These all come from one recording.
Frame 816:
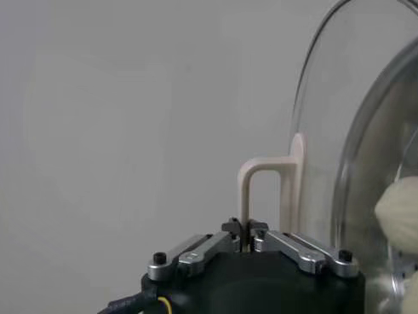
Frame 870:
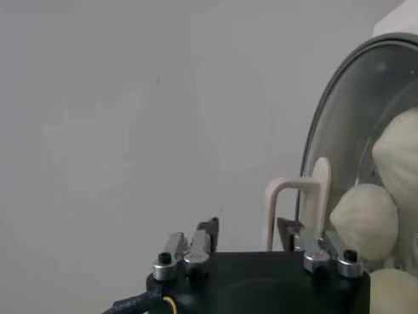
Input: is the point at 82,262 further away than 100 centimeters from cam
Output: No
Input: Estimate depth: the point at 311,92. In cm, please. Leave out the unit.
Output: 50.4
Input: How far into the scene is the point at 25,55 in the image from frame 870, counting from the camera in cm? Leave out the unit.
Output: 53.3
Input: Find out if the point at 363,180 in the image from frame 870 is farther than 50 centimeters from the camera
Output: No
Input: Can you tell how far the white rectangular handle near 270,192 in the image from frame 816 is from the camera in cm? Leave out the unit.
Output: 52.5
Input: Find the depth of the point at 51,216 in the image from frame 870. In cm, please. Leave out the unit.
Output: 55.4
